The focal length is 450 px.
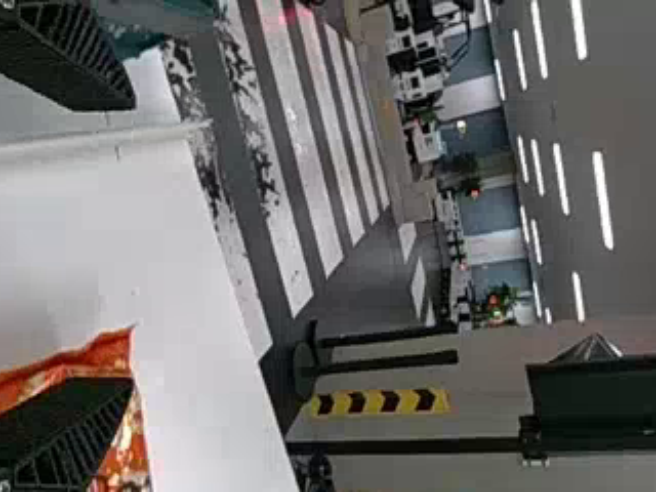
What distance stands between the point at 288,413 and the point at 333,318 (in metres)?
1.028

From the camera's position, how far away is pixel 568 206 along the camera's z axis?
305.52 inches

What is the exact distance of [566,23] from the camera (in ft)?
19.327

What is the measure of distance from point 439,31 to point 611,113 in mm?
5802

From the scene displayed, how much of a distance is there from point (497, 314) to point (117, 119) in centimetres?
1085.6

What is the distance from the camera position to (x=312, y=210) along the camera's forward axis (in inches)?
129.56

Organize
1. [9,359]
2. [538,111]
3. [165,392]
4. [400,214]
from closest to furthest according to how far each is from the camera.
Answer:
[9,359], [165,392], [400,214], [538,111]

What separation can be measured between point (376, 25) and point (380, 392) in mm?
5372

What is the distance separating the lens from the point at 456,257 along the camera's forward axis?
13.049 metres

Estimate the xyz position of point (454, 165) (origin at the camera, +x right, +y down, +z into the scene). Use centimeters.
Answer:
(358.0, -232.3, 1291.3)

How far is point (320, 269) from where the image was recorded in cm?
325.7

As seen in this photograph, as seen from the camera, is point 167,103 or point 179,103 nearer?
point 167,103

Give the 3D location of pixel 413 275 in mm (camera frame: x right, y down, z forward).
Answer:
(1402, 495, 7509)

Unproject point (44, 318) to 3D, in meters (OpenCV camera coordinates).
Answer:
(-0.235, 0.060, 0.353)

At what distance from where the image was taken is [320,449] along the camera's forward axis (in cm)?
170.8

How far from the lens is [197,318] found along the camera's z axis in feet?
1.800

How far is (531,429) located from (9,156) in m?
1.652

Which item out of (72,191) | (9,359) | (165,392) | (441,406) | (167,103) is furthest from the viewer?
(441,406)

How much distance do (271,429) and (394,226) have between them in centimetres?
605.5

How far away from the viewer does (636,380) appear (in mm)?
1463

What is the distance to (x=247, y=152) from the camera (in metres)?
2.437

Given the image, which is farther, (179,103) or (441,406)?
(441,406)

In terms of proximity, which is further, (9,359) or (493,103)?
(493,103)
